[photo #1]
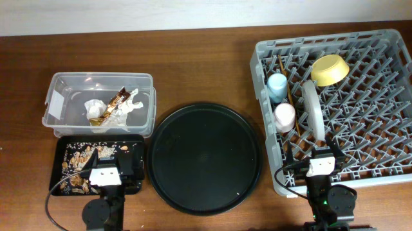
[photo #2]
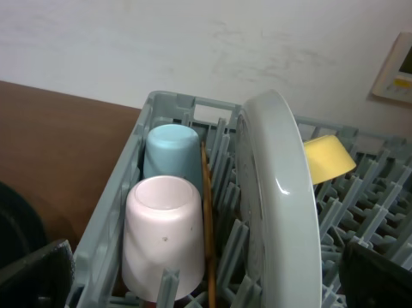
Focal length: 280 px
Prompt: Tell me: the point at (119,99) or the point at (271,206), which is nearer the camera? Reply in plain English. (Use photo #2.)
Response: Between the point at (119,99) and the point at (271,206), the one closer to the camera is the point at (271,206).

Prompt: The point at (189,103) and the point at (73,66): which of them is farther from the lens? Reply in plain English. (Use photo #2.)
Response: Between the point at (189,103) and the point at (73,66), the more distant from the lens is the point at (73,66).

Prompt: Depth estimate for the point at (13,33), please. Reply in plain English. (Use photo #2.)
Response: The picture puts the point at (13,33) at a depth of 54.8 centimeters.

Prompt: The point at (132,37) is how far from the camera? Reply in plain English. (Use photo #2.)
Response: The z-distance from the camera to the point at (132,37) is 54.4 centimeters.

